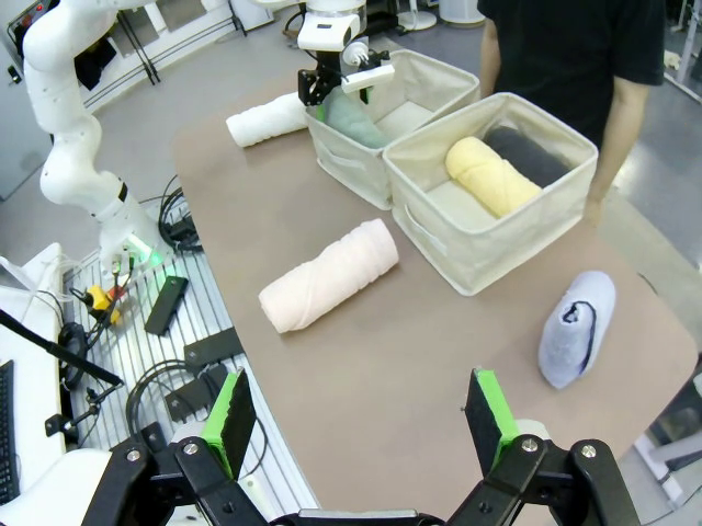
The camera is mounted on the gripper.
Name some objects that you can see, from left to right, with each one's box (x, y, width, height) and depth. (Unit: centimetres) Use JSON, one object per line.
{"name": "white rolled towel", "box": [226, 93, 81, 55], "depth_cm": 83.2}
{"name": "white rolled towel", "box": [259, 218, 139, 115], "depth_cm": 55.9}
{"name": "beige fabric storage bin", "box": [307, 50, 172, 159], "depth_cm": 79.4}
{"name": "beige fabric storage bin", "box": [384, 93, 214, 203], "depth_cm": 49.2}
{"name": "yellow rolled towel", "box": [445, 137, 96, 80], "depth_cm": 63.3}
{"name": "dark gray rolled towel", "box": [484, 126, 86, 62], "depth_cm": 61.4}
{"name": "white rolled towel", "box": [539, 271, 77, 118], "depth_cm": 34.8}

